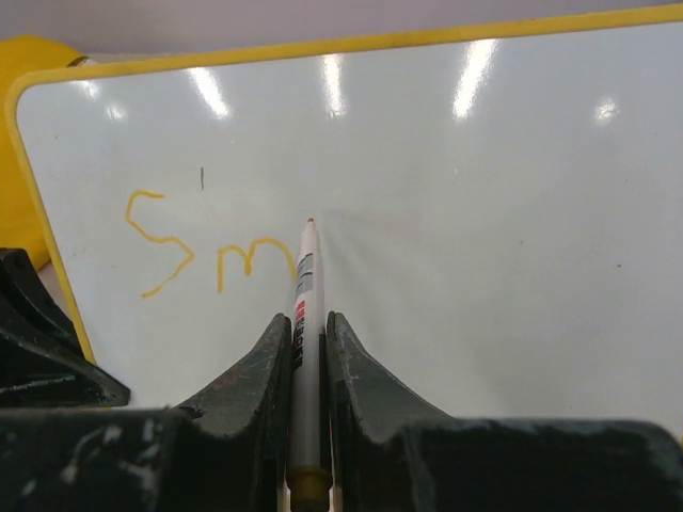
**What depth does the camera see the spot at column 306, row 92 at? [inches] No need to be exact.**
About 8in

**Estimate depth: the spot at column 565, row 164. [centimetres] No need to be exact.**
About 20cm

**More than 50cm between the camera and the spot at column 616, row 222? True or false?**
False

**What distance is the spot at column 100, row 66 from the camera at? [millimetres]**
About 214mm

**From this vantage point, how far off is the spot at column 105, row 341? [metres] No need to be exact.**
About 0.28m

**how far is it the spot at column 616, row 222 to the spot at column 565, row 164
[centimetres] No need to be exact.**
About 4cm

